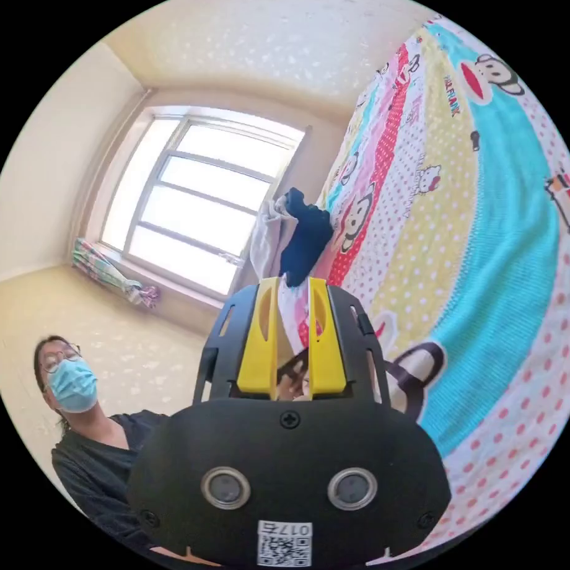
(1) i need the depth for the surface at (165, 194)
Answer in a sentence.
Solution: The depth of the surface at (165, 194) is 1.35 m.
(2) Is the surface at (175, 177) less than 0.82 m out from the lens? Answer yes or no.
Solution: no
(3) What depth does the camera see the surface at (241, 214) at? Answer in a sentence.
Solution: Seen from the camera, the surface at (241, 214) lies at a depth of 1.45 m.
